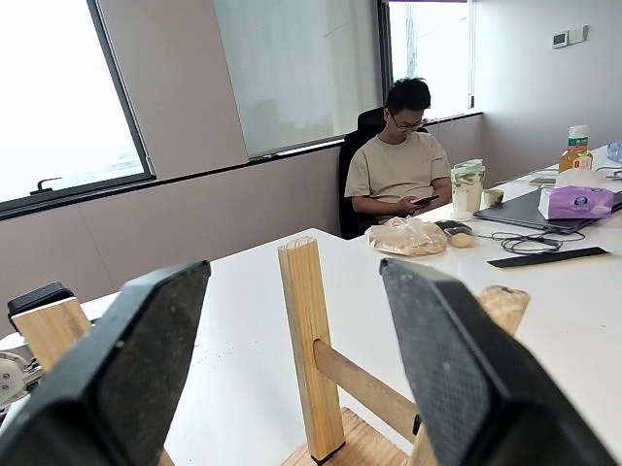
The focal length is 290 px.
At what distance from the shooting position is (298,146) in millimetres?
1759

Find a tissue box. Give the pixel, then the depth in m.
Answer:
[579,203], 0.664 m

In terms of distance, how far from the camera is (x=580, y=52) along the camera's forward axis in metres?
1.565

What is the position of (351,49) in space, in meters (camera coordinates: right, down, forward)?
(0.296, -1.190, 1.749)

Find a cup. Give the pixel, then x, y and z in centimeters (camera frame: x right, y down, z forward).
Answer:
(467,184), at (47.2, -18.5, 83.6)

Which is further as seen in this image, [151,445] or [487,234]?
[487,234]

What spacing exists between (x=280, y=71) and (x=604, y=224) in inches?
60.70

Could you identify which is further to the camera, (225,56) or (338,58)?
(338,58)

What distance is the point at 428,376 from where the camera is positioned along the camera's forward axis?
7.5 centimetres

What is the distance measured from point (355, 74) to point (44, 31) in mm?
1520

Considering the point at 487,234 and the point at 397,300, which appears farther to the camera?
the point at 487,234

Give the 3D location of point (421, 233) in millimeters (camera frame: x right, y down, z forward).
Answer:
(294, -41, 724)

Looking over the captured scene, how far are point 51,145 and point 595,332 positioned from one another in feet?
5.946

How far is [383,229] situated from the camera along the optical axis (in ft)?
2.584

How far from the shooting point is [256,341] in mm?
512

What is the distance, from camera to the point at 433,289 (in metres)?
0.072

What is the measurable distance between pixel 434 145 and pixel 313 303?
1434 millimetres

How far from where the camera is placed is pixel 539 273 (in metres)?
0.550

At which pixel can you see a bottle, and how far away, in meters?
[576, 148], 0.747 meters

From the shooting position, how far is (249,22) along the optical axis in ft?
4.869
